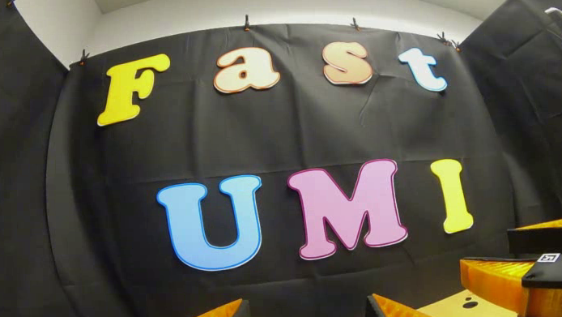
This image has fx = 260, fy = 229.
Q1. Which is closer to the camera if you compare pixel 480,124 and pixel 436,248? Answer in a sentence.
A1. Pixel 436,248 is closest.

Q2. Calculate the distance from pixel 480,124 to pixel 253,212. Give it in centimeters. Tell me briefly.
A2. ~96.9cm

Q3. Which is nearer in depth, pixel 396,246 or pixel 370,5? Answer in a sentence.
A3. Pixel 396,246 is nearer the lens.

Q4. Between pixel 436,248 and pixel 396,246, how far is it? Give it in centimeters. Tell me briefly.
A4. Around 16.6cm, point to point.

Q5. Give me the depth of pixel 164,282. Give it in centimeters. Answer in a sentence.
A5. I'd say 69.6cm.

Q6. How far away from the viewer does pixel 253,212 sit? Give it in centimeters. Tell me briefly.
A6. Around 75.1cm.

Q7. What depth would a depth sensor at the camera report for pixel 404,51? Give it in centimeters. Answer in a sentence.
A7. It's roughly 89.7cm from the lens.

